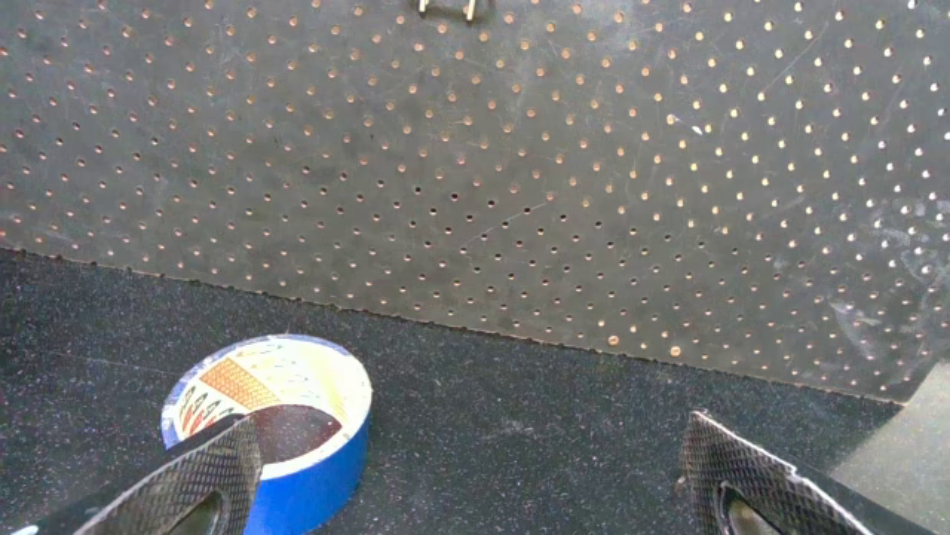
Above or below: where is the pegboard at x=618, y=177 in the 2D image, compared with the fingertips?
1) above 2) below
1
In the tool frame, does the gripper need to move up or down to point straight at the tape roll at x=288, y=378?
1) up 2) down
2
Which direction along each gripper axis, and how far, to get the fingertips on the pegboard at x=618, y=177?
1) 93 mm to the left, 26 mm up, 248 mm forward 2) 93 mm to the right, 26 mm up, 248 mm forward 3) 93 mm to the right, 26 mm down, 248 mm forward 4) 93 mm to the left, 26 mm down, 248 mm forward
3
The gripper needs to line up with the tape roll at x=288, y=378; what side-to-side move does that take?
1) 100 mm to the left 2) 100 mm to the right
1
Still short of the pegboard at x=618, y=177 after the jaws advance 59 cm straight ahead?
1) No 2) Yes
1
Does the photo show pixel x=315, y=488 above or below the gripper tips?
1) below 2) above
1
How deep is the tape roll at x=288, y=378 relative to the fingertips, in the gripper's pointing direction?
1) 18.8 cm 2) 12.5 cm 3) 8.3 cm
2
